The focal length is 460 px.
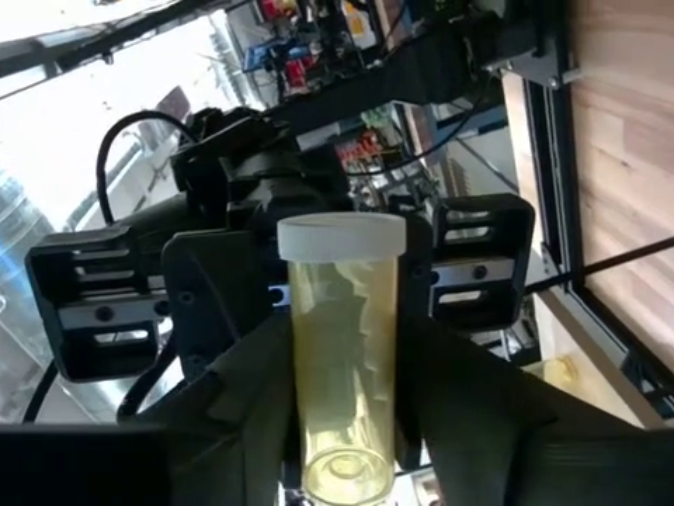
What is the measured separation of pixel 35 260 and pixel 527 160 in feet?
2.195

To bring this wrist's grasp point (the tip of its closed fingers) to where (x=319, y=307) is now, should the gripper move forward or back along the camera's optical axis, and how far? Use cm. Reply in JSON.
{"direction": "back", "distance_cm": 2.1}

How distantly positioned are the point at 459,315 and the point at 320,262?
4.11 inches

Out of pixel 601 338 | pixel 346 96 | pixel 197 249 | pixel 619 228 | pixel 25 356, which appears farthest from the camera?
pixel 25 356

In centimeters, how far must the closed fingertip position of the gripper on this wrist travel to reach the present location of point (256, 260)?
5.5

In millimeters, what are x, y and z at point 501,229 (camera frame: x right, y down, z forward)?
(62, -9, 175)

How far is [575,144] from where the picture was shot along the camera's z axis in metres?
0.542

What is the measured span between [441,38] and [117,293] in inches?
17.00

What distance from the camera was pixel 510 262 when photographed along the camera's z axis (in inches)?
6.89

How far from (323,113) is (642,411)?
36.5 centimetres

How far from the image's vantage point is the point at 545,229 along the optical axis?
2.186ft

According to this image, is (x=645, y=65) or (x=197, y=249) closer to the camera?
(x=197, y=249)

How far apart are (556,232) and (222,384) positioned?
667 millimetres

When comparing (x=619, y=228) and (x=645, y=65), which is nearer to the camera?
(x=645, y=65)

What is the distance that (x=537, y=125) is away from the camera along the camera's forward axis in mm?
581

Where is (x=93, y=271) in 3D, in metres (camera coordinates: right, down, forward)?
(-0.088, 0.007, 0.159)

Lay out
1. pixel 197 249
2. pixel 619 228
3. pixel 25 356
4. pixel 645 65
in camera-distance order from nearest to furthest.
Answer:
pixel 197 249 < pixel 645 65 < pixel 619 228 < pixel 25 356

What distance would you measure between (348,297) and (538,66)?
0.515m

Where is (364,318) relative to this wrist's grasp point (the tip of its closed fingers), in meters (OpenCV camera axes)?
(0.000, -0.007, -0.021)

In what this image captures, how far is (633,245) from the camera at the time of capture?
49.8cm

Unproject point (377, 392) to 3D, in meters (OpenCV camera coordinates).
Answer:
(0.008, 0.028, 0.093)

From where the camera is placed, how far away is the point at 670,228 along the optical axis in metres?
0.428

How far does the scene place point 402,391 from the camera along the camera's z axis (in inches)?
3.98

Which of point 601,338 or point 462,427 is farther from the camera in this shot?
point 601,338

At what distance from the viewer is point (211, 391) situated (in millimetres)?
66

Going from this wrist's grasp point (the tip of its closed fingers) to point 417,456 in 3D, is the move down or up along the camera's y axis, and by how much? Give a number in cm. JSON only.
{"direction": "down", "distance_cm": 2.3}

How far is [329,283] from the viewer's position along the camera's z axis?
0.088 metres
